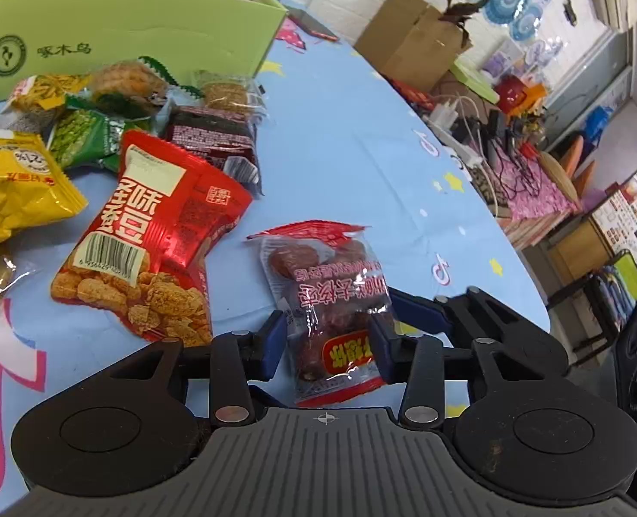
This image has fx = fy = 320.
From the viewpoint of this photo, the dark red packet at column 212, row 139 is 182 mm away.
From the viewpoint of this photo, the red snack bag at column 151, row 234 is 127 mm away.
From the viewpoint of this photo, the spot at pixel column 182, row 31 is 185 mm away.
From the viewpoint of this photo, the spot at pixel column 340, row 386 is 155 mm away.
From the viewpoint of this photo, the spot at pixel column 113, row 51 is 168 mm away.
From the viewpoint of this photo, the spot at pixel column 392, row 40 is 722 mm away.
